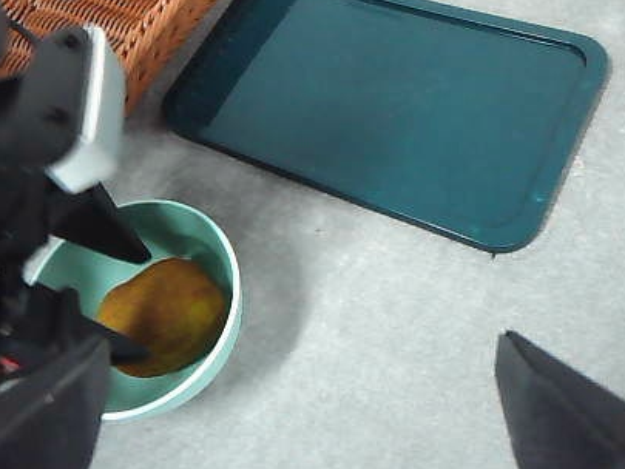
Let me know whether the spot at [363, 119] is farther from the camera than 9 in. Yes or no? yes
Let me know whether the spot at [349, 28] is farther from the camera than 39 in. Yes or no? no
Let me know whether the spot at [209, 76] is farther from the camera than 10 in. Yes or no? yes
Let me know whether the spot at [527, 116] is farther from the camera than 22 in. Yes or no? no
